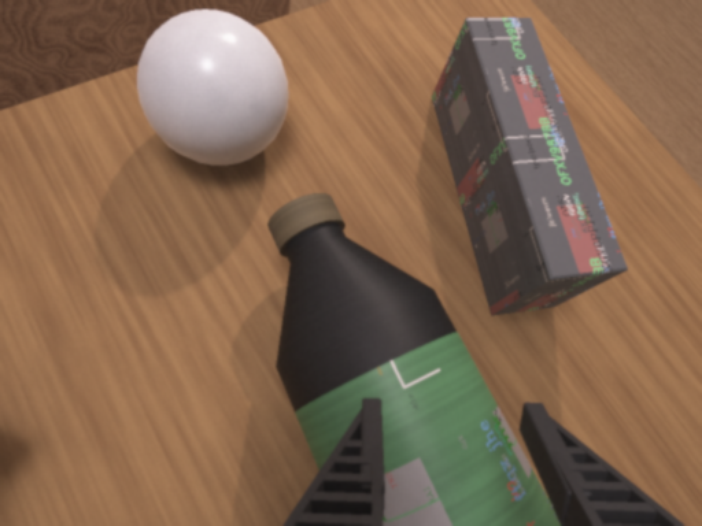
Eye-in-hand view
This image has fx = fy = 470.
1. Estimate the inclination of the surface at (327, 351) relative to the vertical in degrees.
56
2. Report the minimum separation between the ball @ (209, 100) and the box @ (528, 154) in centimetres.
8.7
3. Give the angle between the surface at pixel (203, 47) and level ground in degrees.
10
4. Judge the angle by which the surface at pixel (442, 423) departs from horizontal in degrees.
5
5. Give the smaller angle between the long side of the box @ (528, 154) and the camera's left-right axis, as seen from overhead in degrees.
80
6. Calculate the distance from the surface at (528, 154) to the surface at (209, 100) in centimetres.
13.5
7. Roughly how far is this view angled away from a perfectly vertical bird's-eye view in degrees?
23
